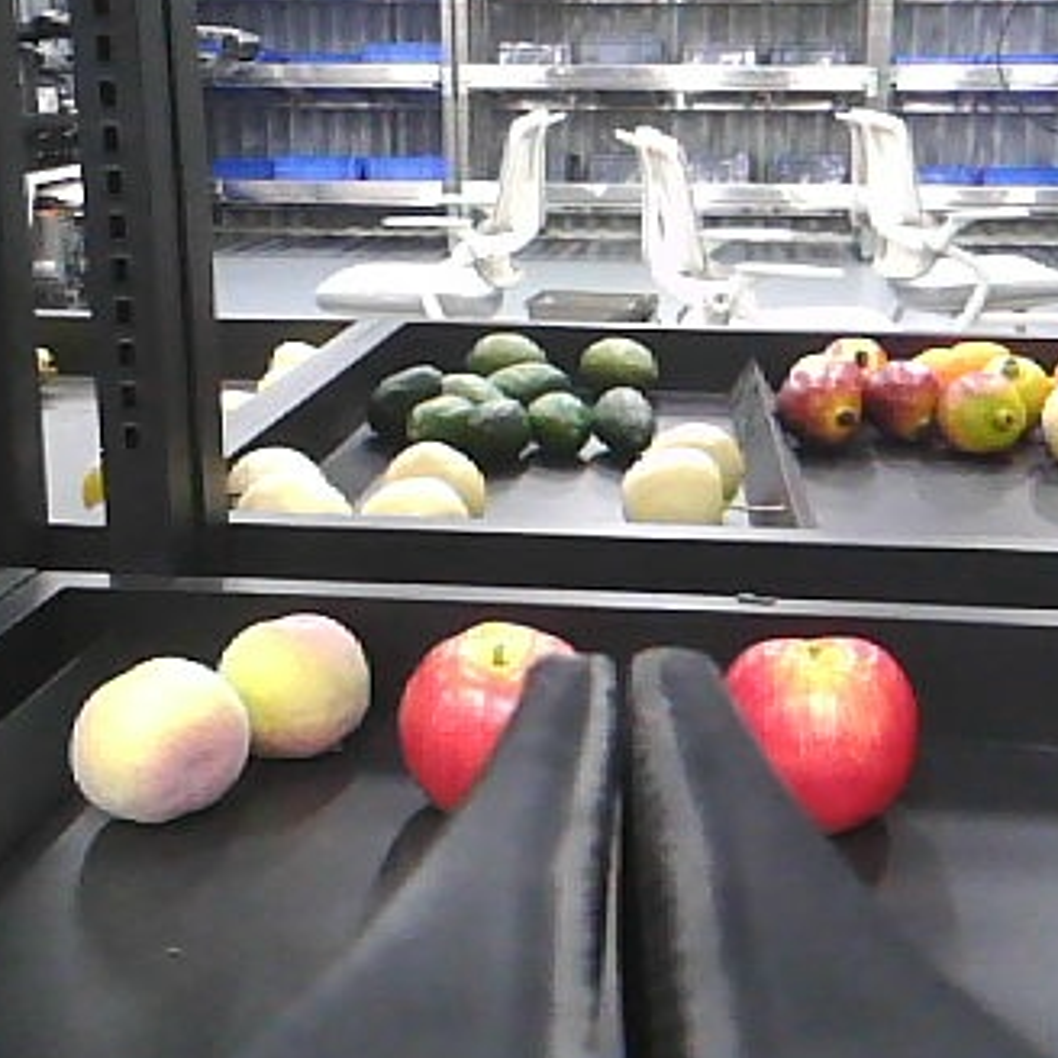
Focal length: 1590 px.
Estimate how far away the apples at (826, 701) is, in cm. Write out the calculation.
Real span ≈ 8.7 cm
Edge pixels: (790, 640), (888, 804)
Span in pixels = √((888 - 790)² + (804 - 640)²) = 191 px
Depth = focal length × real span / span in pixels = 1590 × 8.7 / 191 = 72.4 cm
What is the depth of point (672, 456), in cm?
112.5
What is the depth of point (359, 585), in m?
0.903
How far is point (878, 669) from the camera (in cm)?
76.3
